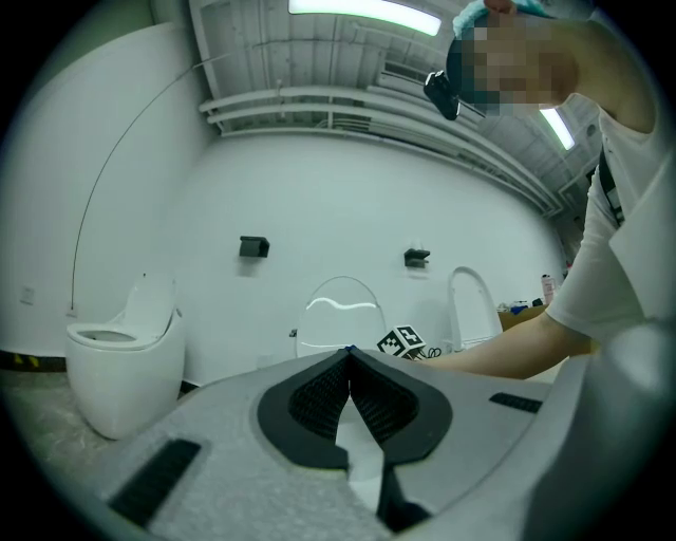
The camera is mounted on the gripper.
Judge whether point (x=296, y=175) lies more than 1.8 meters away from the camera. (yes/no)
No.

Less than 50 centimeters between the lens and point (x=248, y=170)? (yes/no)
No.

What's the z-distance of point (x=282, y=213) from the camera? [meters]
1.109

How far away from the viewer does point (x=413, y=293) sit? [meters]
1.041

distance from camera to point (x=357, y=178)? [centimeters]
129.8

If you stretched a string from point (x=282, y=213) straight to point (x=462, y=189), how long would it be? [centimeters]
193.1

